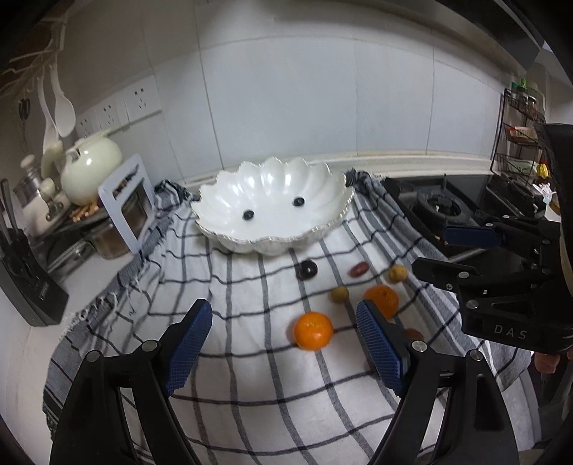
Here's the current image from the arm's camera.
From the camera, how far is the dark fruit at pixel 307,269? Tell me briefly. Approximately 30 centimeters.
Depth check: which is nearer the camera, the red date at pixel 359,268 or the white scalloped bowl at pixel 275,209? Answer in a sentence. The nearer one is the red date.
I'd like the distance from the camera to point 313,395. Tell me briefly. Maybe 19 centimeters.
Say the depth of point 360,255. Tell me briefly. Maybe 33 centimeters.
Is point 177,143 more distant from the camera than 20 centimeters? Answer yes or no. yes
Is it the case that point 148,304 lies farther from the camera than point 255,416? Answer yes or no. yes
